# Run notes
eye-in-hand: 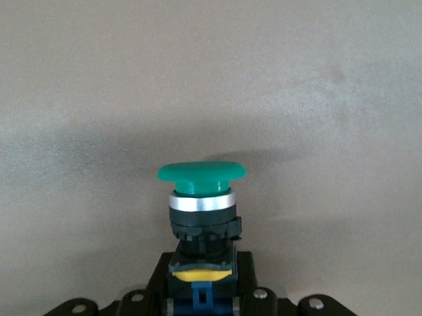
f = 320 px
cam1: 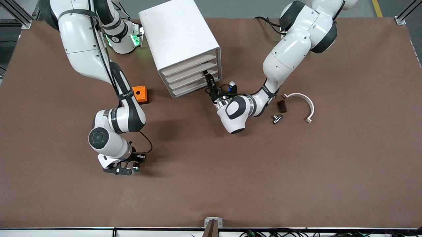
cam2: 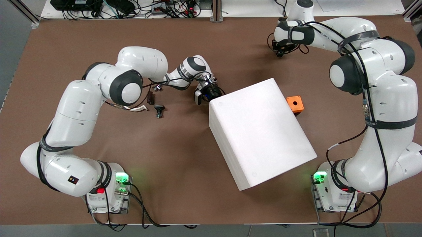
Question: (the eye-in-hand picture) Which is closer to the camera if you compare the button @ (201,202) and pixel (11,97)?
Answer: button @ (201,202)

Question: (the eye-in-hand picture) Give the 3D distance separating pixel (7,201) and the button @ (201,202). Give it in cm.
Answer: 12.0

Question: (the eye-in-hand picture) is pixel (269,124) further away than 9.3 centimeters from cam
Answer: yep

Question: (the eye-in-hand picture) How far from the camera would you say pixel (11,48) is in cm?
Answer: 17.2

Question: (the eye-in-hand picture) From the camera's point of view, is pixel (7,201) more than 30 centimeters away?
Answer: nope

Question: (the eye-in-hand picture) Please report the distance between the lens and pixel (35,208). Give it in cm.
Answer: 18.0

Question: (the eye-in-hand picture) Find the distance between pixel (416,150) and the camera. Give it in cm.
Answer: 15.9

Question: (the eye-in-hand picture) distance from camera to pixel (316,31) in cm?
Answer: 15.8

